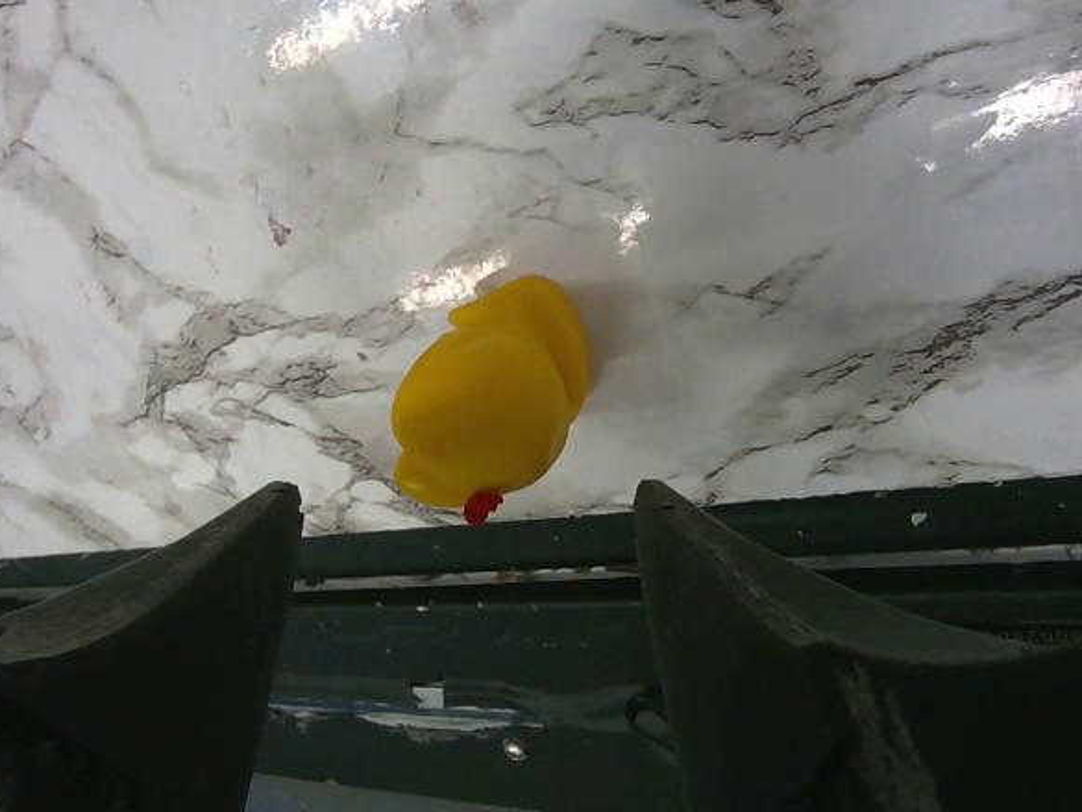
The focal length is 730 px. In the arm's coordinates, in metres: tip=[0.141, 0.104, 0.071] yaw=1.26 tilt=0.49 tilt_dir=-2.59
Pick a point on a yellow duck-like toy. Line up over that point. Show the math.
Yellow duck-like toy: at (487, 406)
Going straight down, the gripper lands at: (479, 477)
Offset right in the image ≈ 0.000 m
Offset up in the image ≈ 0.015 m
Image right, in the arm's axes = (cos(yaw), sin(yaw)) = (cos(1.26), sin(1.26)) = (0.306, 0.952)
Image up, in the arm's axes = (-sin(yaw), cos(yaw)) = (-0.952, 0.306)
Move = offset right × image right + offset up × image up = 0.000 × (0.306, 0.952) + 0.015 × (-0.952, 0.306) = (-0.014, 0.005) m
New position = tip + move = (0.141, 0.104) + (-0.014, 0.005) = (0.127, 0.109) m
Length of the move = √((-0.014)² + 0.005²) = 0.015 m
Lined up already (within 0.02 m)? 0.015 < 0.02, so yes
